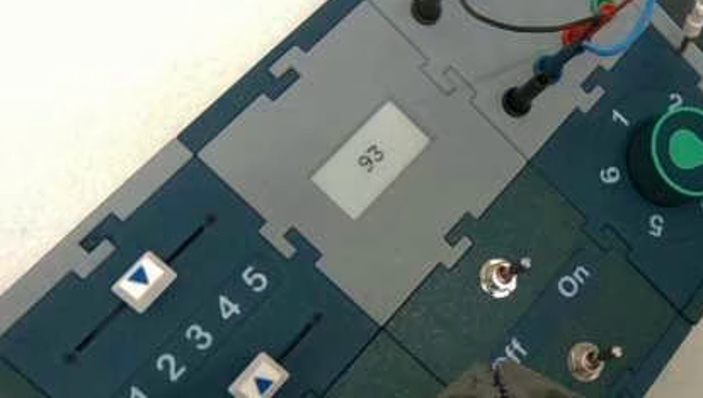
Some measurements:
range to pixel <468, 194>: 0.318 metres
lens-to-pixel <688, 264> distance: 0.330 metres
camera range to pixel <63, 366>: 0.275 metres
